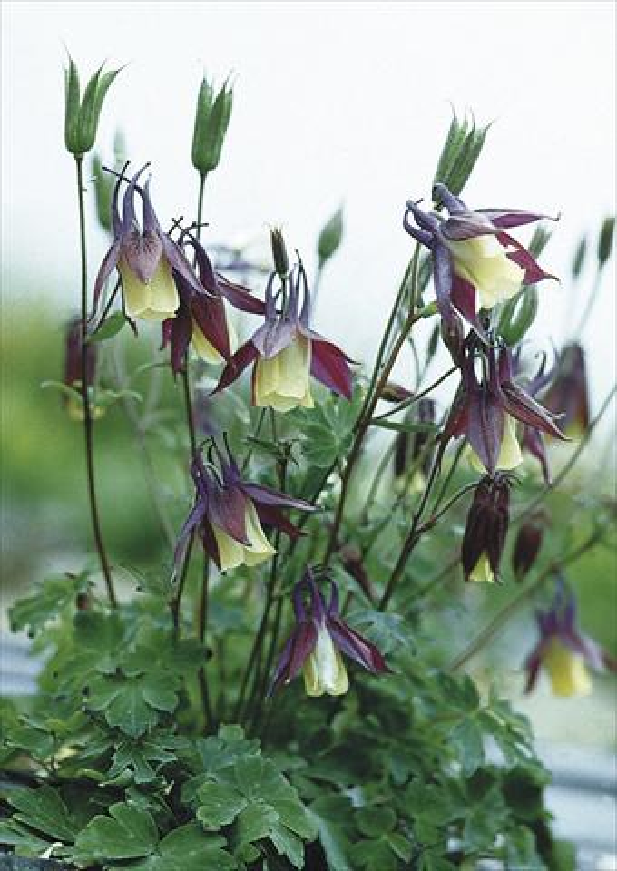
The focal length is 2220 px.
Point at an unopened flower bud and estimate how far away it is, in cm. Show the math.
Location: (487, 528)
Opposite edges: (476, 579), (498, 472)
Apparent size = √((498 - 476)² + (579 - 472)²) = 109 px
True size ≈ 2.6 cm
Depth = focal length · true size / apparent size = 2220 · 2.6 / 109 = 53.0 cm
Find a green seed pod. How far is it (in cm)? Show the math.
Location: (84, 107)
Opposite edges: (75, 155), (98, 68)
Apparent size = √((98 - 75)² + (155 - 68)²) = 90 px
True size ≈ 2.1 cm
Depth = focal length · true size / apparent size = 2220 · 2.1 / 90 = 51.8 cm
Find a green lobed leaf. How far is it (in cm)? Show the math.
Location: (117, 835)
Opposite edges: (75, 848), (155, 824)
Apparent size = √((155 - 75)² + (848 - 824)²) = 84 px
True size ≈ 1.9 cm
Depth = focal length · true size / apparent size = 2220 · 1.9 / 84 = 50.2 cm
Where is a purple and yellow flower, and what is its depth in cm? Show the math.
Location: (144, 258)
Opposite edges: (122, 178), (158, 320)
Apparent size = √((158 - 122)² + (320 - 178)²) = 146 px
True size ≈ 3.2 cm
Depth = focal length · true size / apparent size = 2220 · 3.2 / 146 = 48.7 cm
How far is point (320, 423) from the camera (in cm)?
53.1
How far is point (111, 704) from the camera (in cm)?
54.2
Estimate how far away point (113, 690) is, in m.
0.548
